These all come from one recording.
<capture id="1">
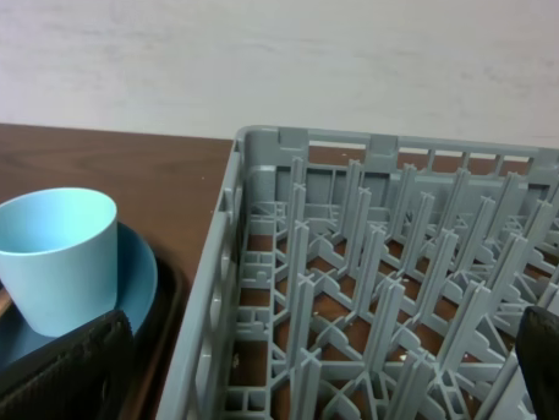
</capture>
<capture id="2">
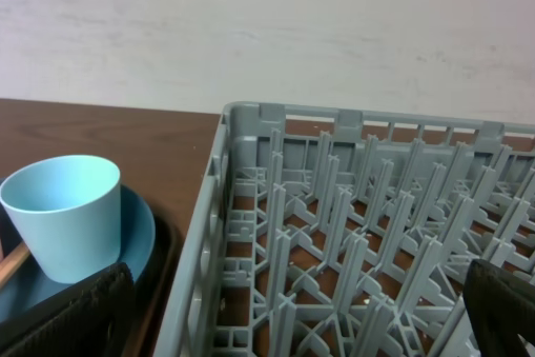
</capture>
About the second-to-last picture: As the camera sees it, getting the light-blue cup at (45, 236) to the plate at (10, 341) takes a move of 1.5 centimetres left, 6.9 centimetres down and 1.4 centimetres back.
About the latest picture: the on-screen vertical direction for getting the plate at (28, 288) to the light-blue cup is up
